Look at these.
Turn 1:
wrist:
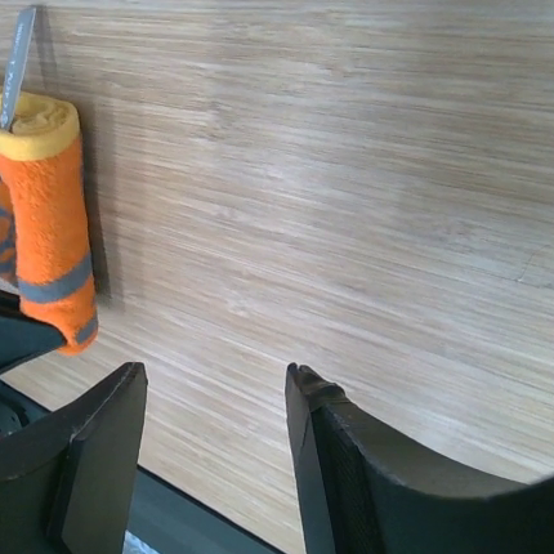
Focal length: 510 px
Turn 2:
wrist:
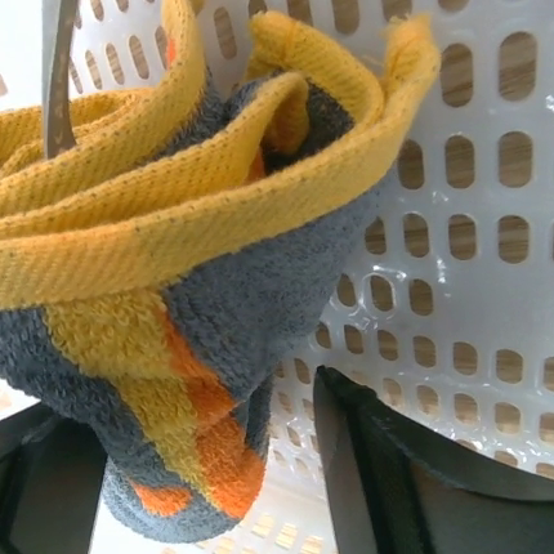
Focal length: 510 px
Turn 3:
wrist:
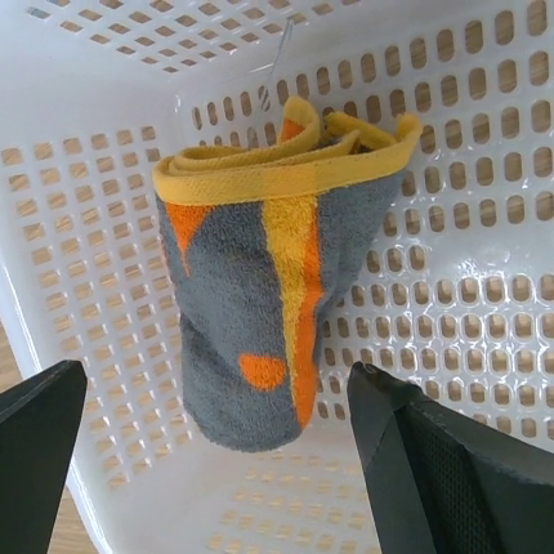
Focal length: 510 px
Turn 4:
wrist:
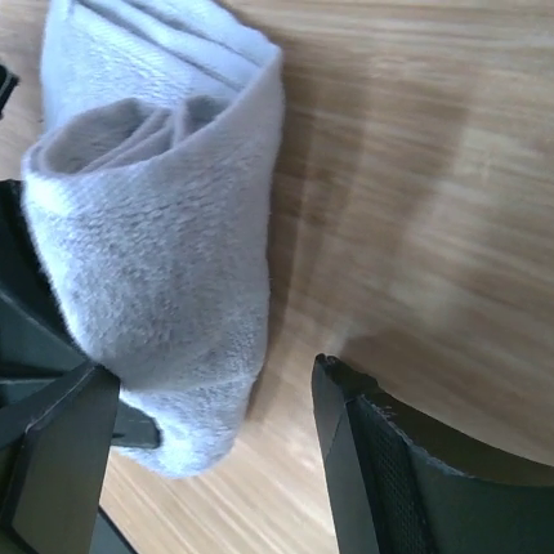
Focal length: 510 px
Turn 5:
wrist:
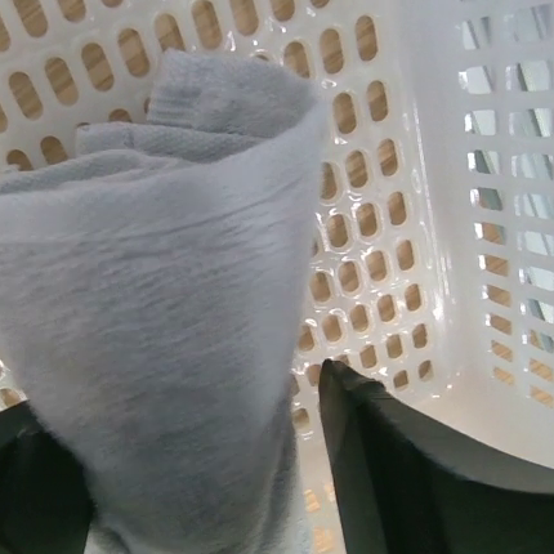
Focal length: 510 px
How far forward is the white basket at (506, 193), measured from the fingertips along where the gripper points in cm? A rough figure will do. 3 centimetres
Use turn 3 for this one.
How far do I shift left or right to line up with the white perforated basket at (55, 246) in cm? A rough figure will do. Left by 7 centimetres
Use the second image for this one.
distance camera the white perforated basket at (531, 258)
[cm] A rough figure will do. 10 centimetres
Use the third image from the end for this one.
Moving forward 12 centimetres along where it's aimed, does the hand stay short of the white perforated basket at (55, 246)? No
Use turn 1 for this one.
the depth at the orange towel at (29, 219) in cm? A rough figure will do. 24 centimetres
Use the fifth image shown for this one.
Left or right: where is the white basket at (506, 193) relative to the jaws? Right
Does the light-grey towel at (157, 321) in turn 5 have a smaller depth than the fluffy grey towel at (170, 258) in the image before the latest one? Yes
